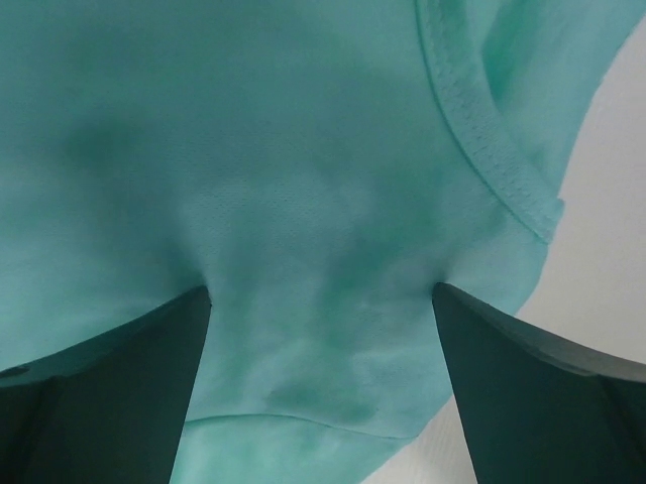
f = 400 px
### Is the hem at 293,417 positioned to the left or right of the gripper in this frame?
1. right
2. left
2

### Forward gap along the gripper's axis between gripper tips and the teal t-shirt at 303,152?
1. 0.8 inches
2. 1.4 inches
1

